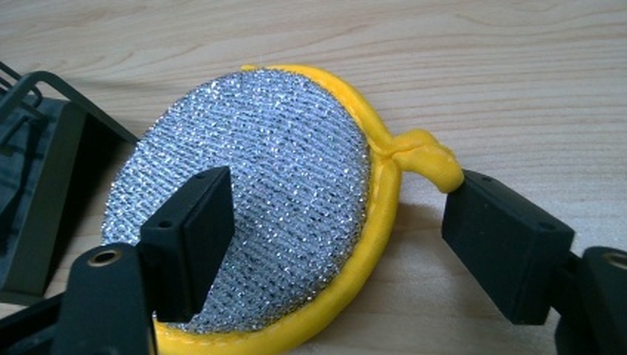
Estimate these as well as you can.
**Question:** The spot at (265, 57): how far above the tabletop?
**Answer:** 0.0 cm

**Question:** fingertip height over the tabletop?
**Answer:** 1.6 cm

